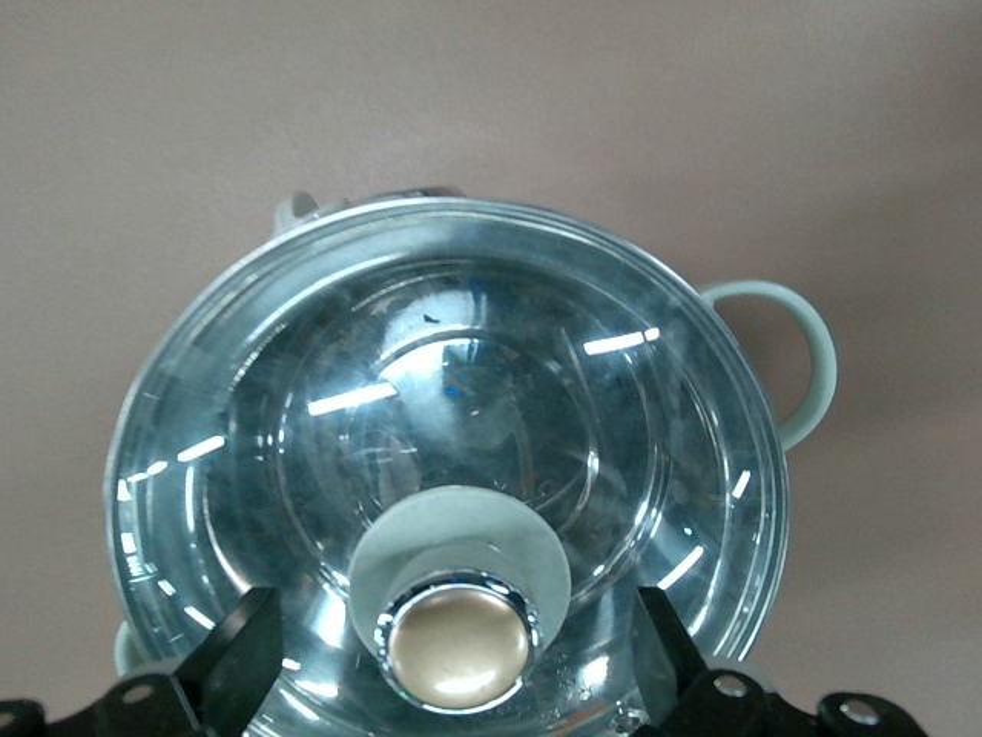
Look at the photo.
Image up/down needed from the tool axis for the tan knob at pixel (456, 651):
down
